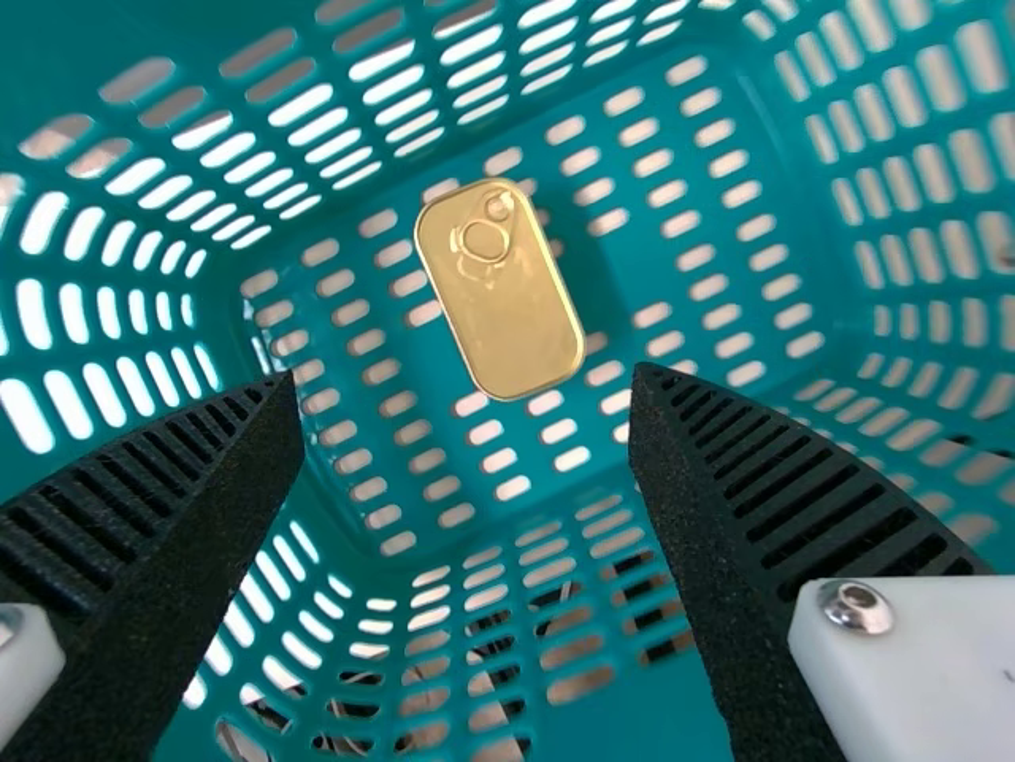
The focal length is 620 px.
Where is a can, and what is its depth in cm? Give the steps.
Position in the image: (500, 284)
Edge pixels: (458, 189), (543, 391)
Span in pixels = sqrt((543 - 458)**2 + (391 - 189)**2) = 219 px
Physical span ~ 10.1 cm
Distance from the camera = focal length * physical span / span in pixels = 620 * 10.1 / 219 = 28.6 cm
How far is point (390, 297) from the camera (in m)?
0.335
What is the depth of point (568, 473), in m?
0.347
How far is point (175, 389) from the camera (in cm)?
28.1
